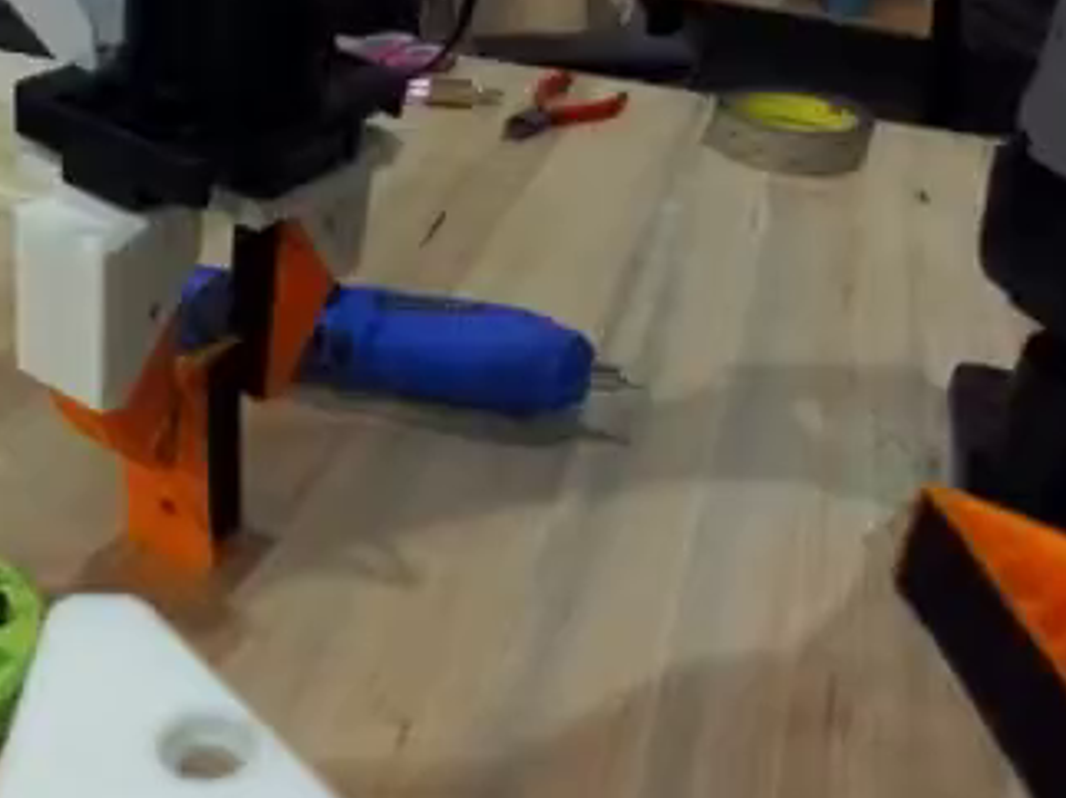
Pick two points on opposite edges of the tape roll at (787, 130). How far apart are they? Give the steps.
Physical size ≈ 10.4 cm
Edge pixels: (707, 131), (869, 131)
Size in pixels = 869 - 707 = 162 px
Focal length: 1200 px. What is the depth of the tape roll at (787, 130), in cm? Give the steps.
Depth = focal length · physical size / size in pixels = 1200 · 10.4 / 162 = 77.0 cm
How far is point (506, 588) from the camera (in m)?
0.43
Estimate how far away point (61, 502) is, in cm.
46.0
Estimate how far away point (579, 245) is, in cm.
68.2
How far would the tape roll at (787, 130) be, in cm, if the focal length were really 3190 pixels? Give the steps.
Depth = focal length · physical size / size in pixels = 3190 · 10.4 / 162 = 204.8 cm
